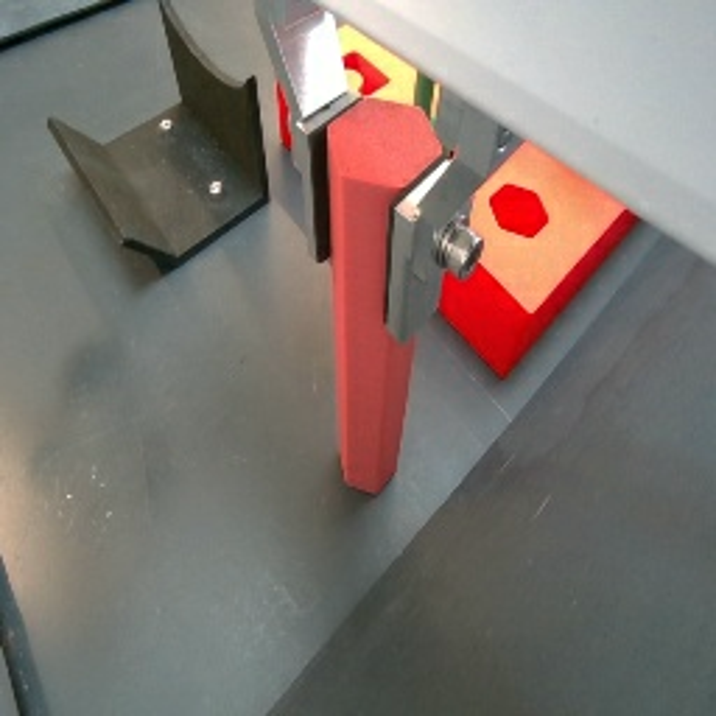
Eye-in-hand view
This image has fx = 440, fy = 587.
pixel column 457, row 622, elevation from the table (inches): 2
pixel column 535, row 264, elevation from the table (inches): 2
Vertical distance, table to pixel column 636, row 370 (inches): 2
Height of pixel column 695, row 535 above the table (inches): 3
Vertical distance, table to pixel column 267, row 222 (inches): 0
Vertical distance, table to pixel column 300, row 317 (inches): 0
